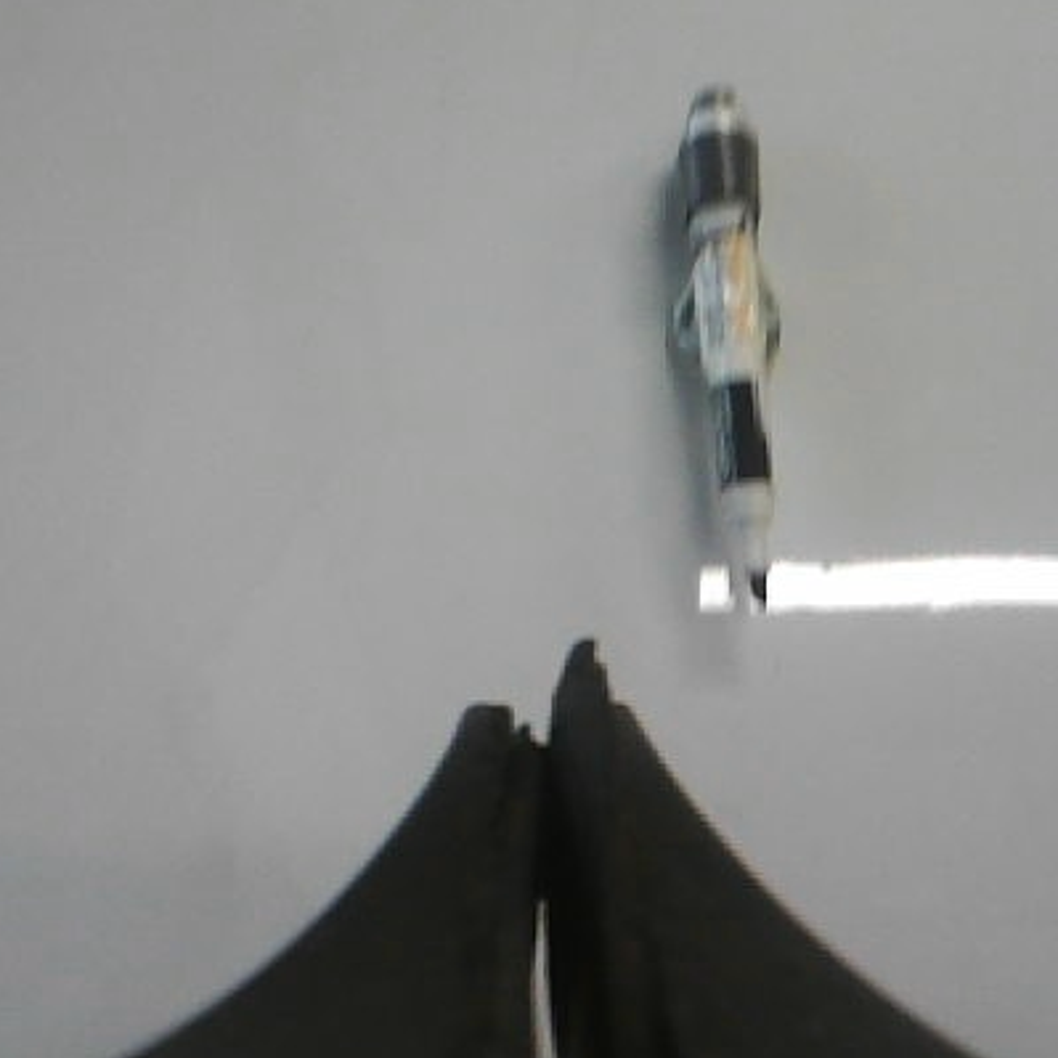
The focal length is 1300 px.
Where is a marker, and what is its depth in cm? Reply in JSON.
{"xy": [725, 314], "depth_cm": 34.0}
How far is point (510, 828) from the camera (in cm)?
9.4
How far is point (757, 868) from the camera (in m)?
0.346
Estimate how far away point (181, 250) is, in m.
0.371
